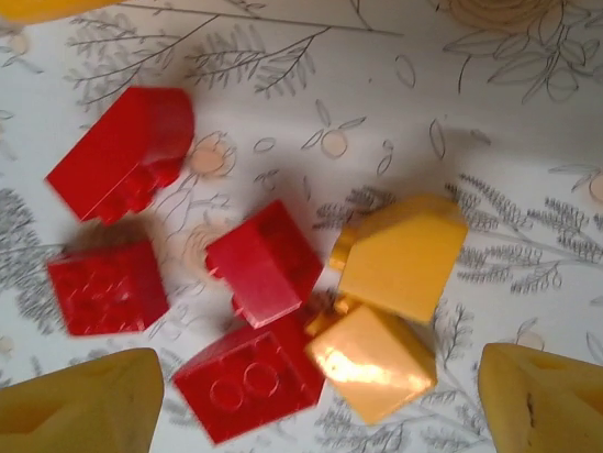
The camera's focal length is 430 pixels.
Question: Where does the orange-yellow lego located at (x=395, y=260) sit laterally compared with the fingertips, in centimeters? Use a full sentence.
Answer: The off-center distance of the orange-yellow lego located at (x=395, y=260) from the gripper centerline is 2.2 centimeters to the right.

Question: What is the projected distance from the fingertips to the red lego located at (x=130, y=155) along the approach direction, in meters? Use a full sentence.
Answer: Along where the gripper points, the separation between its tips and the red lego located at (x=130, y=155) is 0.058 meters.

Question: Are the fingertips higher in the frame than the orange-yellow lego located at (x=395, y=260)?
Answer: No.

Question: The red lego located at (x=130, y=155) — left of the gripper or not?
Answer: Yes.

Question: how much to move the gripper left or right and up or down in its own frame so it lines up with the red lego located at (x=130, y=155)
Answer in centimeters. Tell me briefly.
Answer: You'd move 5.8 centimeters to the left and 2.8 centimeters up.

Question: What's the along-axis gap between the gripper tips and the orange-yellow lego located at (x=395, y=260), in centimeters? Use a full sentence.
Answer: The forward distance from the fingertips along the approach axis to the orange-yellow lego located at (x=395, y=260) is 3.4 centimeters.

